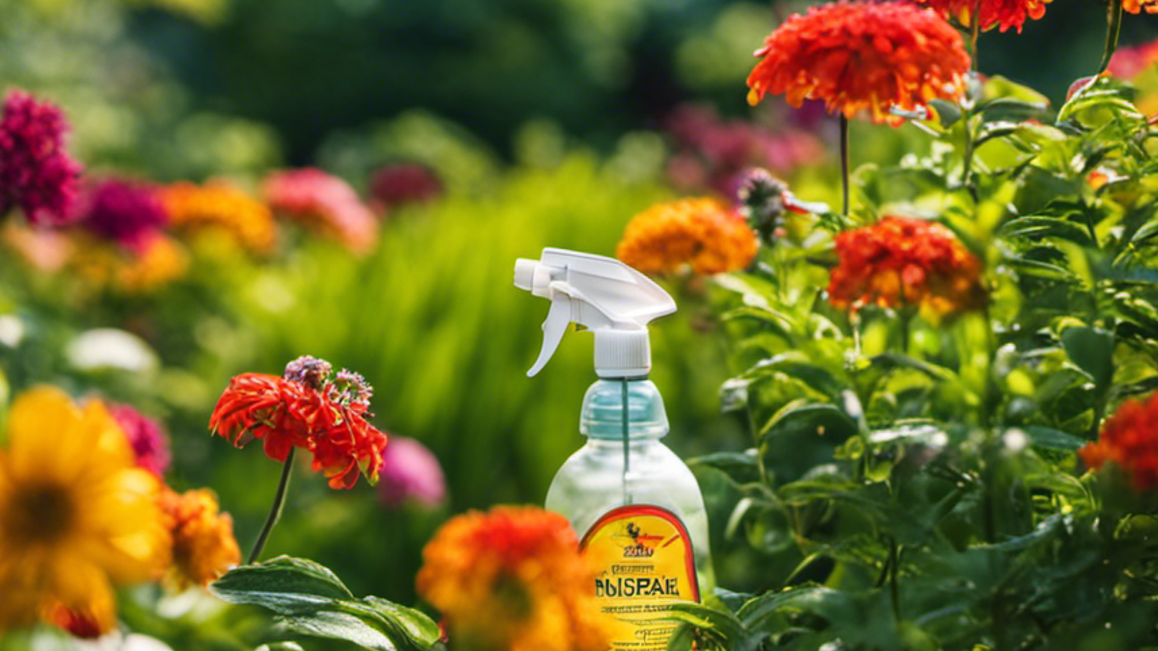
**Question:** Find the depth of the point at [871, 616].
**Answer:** 88.6 cm

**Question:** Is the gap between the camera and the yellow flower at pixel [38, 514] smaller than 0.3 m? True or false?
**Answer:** False

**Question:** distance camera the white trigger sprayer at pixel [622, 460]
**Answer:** 112.3 cm

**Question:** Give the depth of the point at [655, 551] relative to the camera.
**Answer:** 109.2 cm

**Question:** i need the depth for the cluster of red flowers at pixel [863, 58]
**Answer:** 96.7 cm

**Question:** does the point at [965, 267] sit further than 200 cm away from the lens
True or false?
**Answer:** False

